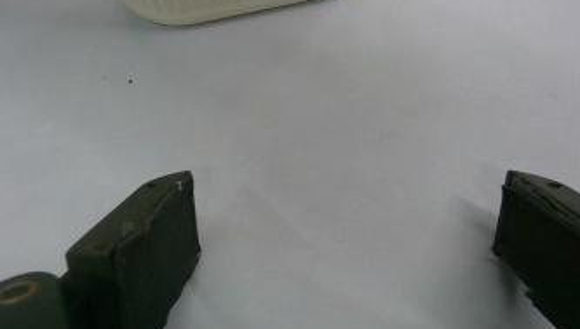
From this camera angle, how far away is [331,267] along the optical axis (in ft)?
0.338

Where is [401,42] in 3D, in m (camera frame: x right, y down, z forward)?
(0.041, -0.045, 0.138)

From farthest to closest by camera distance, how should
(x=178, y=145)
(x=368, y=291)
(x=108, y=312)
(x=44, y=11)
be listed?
(x=44, y=11)
(x=178, y=145)
(x=368, y=291)
(x=108, y=312)

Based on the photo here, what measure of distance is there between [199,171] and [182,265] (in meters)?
0.040

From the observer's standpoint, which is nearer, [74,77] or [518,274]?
[518,274]

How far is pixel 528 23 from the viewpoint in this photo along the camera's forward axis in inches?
5.49

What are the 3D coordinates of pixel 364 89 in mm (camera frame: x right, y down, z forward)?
(26, -26, 129)

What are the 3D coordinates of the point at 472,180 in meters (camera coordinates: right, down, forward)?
(0.056, 0.005, 0.112)

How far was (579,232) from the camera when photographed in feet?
0.211

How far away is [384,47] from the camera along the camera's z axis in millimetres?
137

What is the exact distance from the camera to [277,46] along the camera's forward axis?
140 millimetres

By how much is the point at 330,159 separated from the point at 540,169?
0.066m

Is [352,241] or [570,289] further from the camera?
[352,241]

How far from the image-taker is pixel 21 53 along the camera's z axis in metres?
0.144

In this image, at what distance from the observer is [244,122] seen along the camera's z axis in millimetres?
126

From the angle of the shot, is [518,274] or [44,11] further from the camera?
[44,11]

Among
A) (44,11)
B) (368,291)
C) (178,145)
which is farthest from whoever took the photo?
(44,11)

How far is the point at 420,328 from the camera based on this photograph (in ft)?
0.311

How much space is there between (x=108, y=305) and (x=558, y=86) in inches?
5.79

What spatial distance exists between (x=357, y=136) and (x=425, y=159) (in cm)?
2.2

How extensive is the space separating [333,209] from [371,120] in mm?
34

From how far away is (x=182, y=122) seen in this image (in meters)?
0.127

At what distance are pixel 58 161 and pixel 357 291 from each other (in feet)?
0.328
